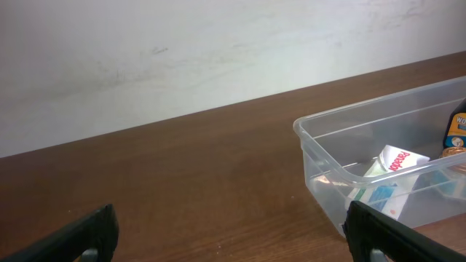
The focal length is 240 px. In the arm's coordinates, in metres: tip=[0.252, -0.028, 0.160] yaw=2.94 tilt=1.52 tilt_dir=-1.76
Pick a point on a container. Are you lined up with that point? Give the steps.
Container: at (328, 167)
Where the gripper would land if lowered straight down: below the image
Offset right in the image ≈ 0.081 m
Offset up in the image ≈ 0.119 m
Image right, in the arm's axes = (cos(yaw), sin(yaw)) = (cos(2.94), sin(2.94)) = (-0.980, 0.200)
Image up, in the arm's axes = (-sin(yaw), cos(yaw)) = (-0.200, -0.980)
Move = offset right · image right + offset up · image up = 0.081 · (-0.980, 0.200) + 0.119 · (-0.200, -0.980) = (-0.103, -0.100) m
Goal = tip + move = (0.252, -0.028) + (-0.103, -0.100) = (0.149, -0.128) m
Distance to move = √((-0.103)² + (-0.100)²) = 0.144 m
Lined up (within 0.02 m)? 0.144 ≥ 0.02, so no
